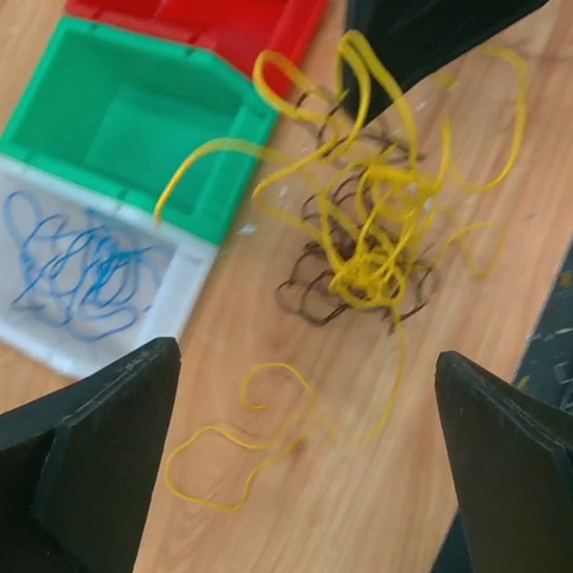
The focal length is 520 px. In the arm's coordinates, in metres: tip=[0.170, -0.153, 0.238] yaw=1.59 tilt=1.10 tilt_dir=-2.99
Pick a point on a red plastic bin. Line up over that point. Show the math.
Red plastic bin: pixel (236, 29)
Going straight down, the gripper lands at: (391, 383)
Gap right in the picture: about -0.128 m
Gap up in the picture: about 0.304 m
Picture right, in the arm's axes = (cos(yaw), sin(yaw)) = (cos(1.59), sin(1.59)) = (-0.019, 1.000)
Picture up, in the arm's axes = (-sin(yaw), cos(yaw)) = (-1.000, -0.019)
Move = gap right * picture right + gap up * picture up = -0.128 * (-0.019, 1.000) + 0.304 * (-1.000, -0.019) = (-0.302, -0.134) m
Goal = tip + move = (0.170, -0.153) + (-0.302, -0.134) = (-0.132, -0.287) m
Length of the move = sqrt((-0.302)^2 + (-0.134)^2) = 0.330 m
Lined up before moving (within 0.02 m)? 0.330 >= 0.02, so no
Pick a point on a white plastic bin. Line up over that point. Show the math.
White plastic bin: pixel (75, 281)
Going straight down, the gripper lands at: (391, 383)
Gap right in the picture: about -0.261 m
Gap up in the picture: about 0.081 m
Picture right, in the arm's axes = (cos(yaw), sin(yaw)) = (cos(1.59), sin(1.59)) = (-0.019, 1.000)
Picture up, in the arm's axes = (-sin(yaw), cos(yaw)) = (-1.000, -0.019)
Move = gap right * picture right + gap up * picture up = -0.261 * (-0.019, 1.000) + 0.081 * (-1.000, -0.019) = (-0.076, -0.263) m
Goal = tip + move = (0.170, -0.153) + (-0.076, -0.263) = (0.094, -0.416) m
Length of the move = sqrt((-0.076)^2 + (-0.263)^2) = 0.274 m
Lined up before moving (within 0.02 m)? 0.274 >= 0.02, so no
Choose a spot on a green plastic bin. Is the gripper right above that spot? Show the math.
Green plastic bin: pixel (135, 96)
Going straight down, the gripper lands at: (391, 383)
Gap right in the picture: about -0.222 m
Gap up in the picture: about 0.250 m
Picture right, in the arm's axes = (cos(yaw), sin(yaw)) = (cos(1.59), sin(1.59)) = (-0.019, 1.000)
Picture up, in the arm's axes = (-sin(yaw), cos(yaw)) = (-1.000, -0.019)
Move = gap right * picture right + gap up * picture up = -0.222 * (-0.019, 1.000) + 0.250 * (-1.000, -0.019) = (-0.246, -0.227) m
Goal = tip + move = (0.170, -0.153) + (-0.246, -0.227) = (-0.076, -0.380) m
Length of the move = sqrt((-0.246)^2 + (-0.227)^2) = 0.335 m
Lined up (within 0.02 m)? 0.335 >= 0.02, so no
